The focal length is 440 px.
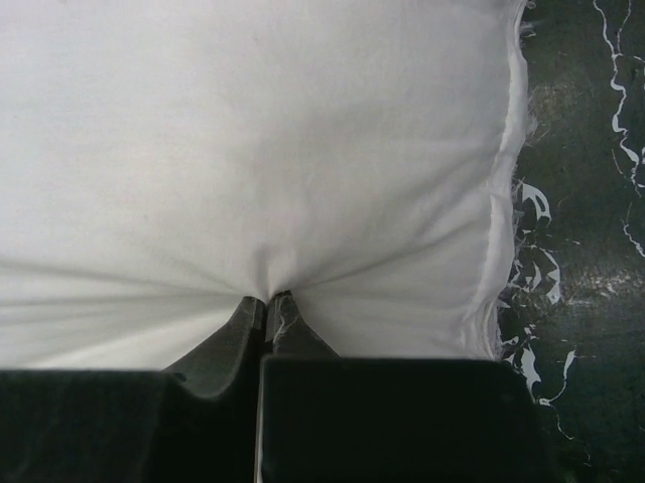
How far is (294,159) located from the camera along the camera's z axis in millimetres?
173

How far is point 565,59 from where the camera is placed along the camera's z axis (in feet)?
0.89

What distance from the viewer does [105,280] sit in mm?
179

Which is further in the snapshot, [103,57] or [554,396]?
[554,396]

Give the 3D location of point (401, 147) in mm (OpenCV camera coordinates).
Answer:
(32, -39, 182)

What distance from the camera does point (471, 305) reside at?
19.1 cm

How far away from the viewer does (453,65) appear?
18.6cm

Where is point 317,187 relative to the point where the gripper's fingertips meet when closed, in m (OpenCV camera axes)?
(0.016, -0.040, 0.025)

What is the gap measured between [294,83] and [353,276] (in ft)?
0.26

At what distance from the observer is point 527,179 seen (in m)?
0.28

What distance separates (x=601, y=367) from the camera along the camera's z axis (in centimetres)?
28.3

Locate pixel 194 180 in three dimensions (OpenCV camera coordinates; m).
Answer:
(-0.053, -0.025, 0.175)

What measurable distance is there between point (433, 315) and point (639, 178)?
0.565ft

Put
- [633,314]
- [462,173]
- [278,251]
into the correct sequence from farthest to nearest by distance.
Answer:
[633,314] → [462,173] → [278,251]

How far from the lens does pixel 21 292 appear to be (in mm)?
189

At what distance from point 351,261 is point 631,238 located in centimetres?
19.6

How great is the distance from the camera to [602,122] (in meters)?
0.27

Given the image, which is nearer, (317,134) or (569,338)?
(317,134)

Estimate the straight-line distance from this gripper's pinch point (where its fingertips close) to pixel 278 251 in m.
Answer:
0.03

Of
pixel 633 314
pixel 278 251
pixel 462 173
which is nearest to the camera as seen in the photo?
pixel 278 251

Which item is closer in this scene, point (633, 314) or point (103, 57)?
point (103, 57)

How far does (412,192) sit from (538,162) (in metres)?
0.14

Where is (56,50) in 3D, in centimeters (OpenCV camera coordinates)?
(-12.0, -8.7, 18.9)

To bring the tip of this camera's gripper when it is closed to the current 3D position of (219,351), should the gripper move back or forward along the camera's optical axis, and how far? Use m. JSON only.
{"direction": "back", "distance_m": 0.061}

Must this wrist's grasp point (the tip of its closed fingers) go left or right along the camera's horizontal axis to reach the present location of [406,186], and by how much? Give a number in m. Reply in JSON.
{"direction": "right", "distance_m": 0.052}

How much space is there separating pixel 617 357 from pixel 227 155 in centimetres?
26.6

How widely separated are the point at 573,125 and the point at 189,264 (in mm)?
241
